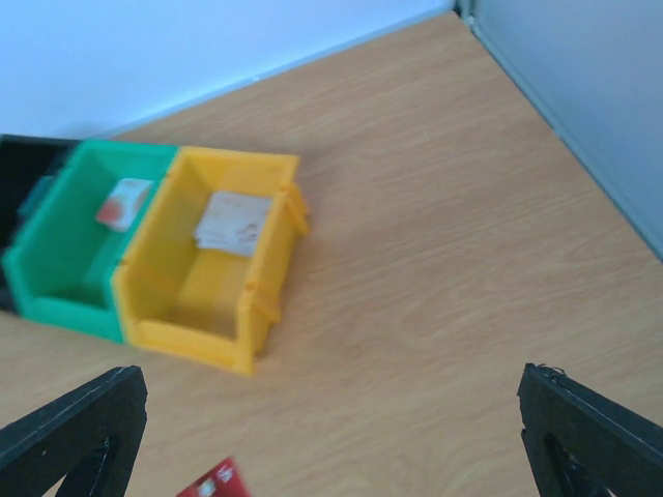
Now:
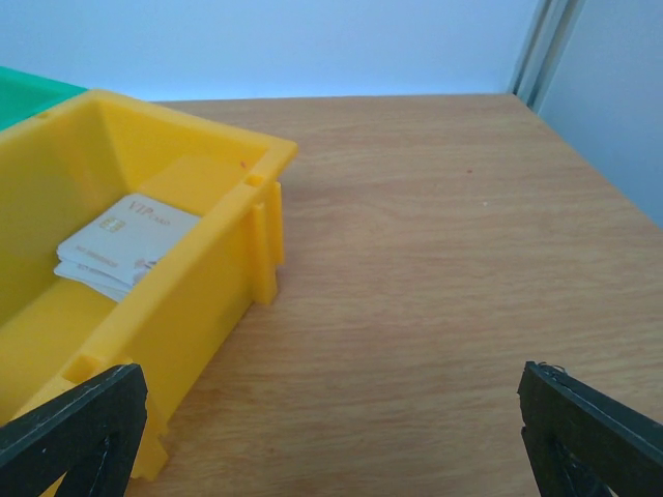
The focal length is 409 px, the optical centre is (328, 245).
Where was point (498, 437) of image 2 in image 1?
[428, 273]
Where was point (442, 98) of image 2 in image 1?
[396, 34]
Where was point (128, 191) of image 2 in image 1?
[213, 190]
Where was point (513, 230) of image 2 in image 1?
[444, 148]
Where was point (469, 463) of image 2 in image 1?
[414, 287]
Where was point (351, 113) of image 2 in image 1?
[329, 73]
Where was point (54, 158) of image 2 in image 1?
[180, 193]
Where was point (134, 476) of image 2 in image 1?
[272, 323]
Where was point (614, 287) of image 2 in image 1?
[503, 174]
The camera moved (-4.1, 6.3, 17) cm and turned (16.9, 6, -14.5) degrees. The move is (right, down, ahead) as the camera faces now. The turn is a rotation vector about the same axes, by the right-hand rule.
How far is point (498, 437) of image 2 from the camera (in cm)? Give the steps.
Match in image 1: (428, 273)
Lens distortion: small
Without the rotation = (428, 273) rotated by (-16.9, -6, 14.5) degrees = (363, 418)
Disparity in x = 363 - 498 = -135 px
Pixels from centre = 363 - 328 = 35 px
Depth = (focal length * move right - pixels from centre * move ahead) / disparity = (409 * (-4.1) - 35 * 17) / (-135) = (-1676.9 - 595) / (-135) = -2271.9 / (-135) = 16.8 cm
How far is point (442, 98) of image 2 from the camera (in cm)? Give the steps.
Match in image 1: (396, 34)
Lens distortion: small
Without the rotation = (396, 34) rotated by (-16.9, -6, 14.5) degrees = (379, 186)
Disparity in y = 186 - 98 = 88 px
Pixels from centre = 186 - 245 = -59 px
Depth = (focal length * move down - pixels from centre * move ahead) / disparity = (409 * 6.3 - (-59) * 17) / 88 = (2576.7 - (-1003)) / 88 = 3579.7 / 88 = 40.7 cm
